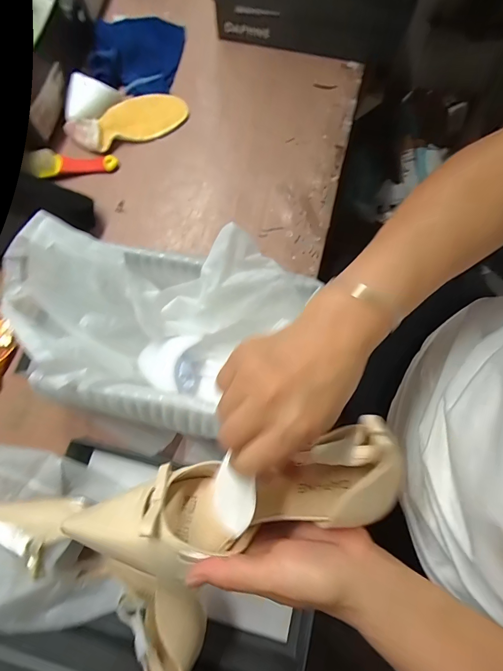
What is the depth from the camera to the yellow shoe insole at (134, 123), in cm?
52.1
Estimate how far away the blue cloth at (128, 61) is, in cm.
54.3
